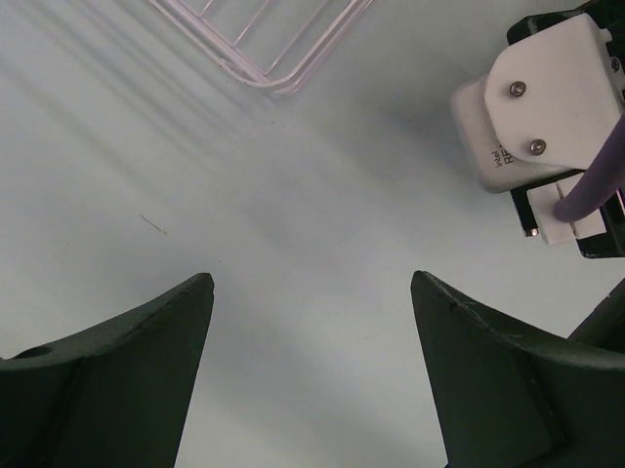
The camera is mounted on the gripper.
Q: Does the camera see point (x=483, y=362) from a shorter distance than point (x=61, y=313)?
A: Yes
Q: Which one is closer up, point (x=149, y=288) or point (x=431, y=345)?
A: Point (x=431, y=345)
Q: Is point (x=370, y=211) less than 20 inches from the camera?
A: Yes
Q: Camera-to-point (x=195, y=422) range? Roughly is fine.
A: 12 inches
